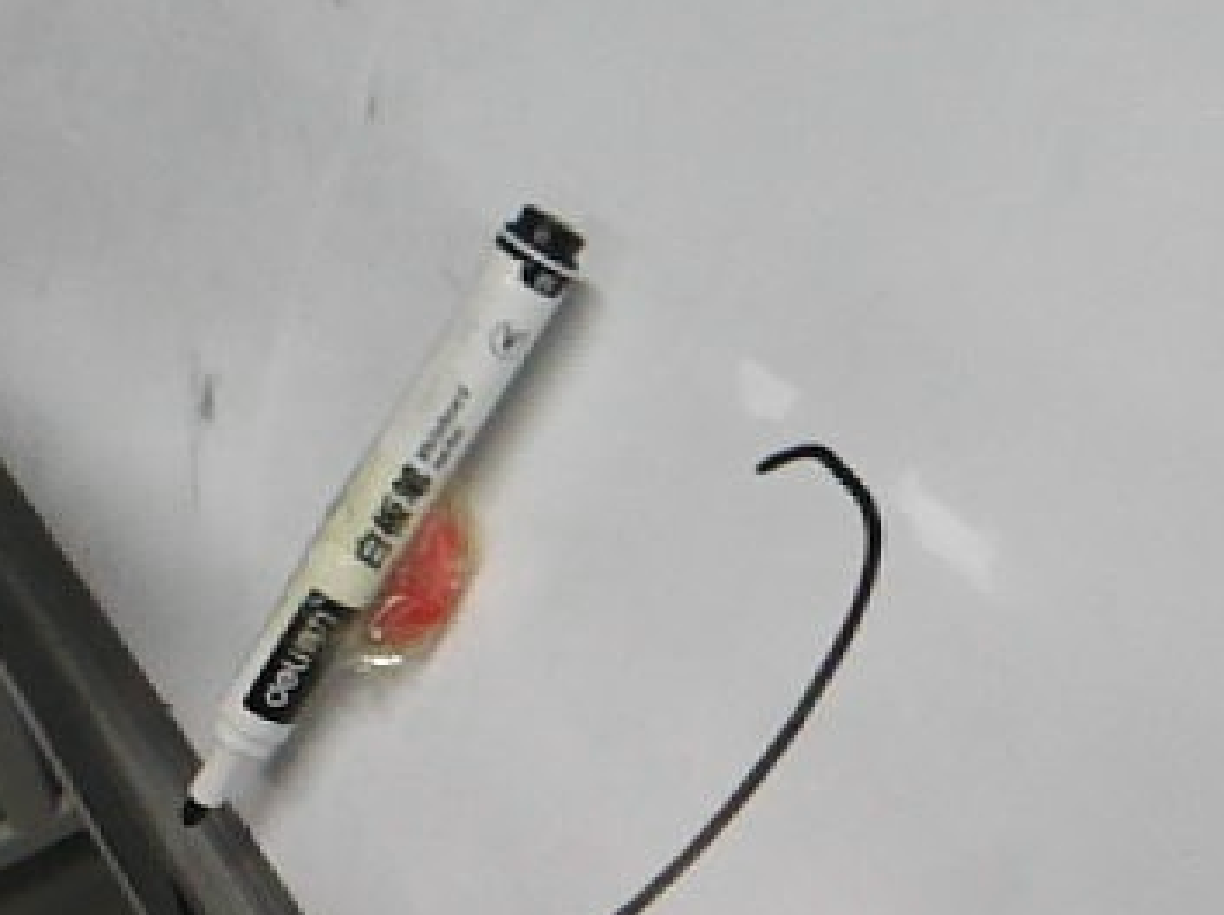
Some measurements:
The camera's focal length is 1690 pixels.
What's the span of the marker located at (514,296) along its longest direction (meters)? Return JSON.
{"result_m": 0.14}
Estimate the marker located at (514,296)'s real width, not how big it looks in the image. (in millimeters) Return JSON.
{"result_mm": 15}
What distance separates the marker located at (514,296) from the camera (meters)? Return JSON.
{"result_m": 0.30}
